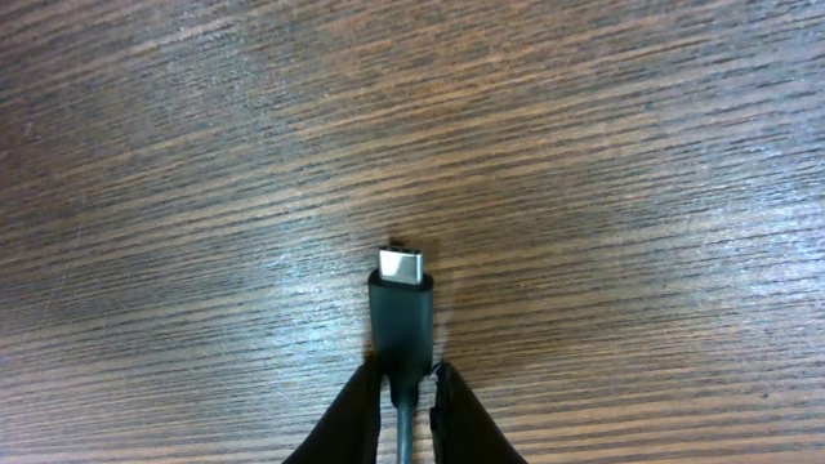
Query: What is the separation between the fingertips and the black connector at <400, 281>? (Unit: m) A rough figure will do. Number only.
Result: 0.03
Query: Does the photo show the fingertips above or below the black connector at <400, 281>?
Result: below
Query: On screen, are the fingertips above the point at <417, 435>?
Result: yes
